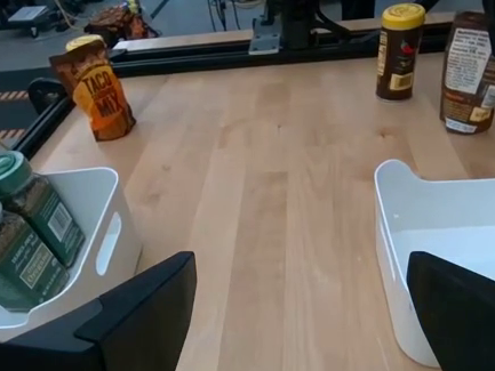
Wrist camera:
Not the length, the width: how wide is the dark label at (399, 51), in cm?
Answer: 4.3 centimetres
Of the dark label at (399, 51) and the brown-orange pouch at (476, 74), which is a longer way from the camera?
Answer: the dark label
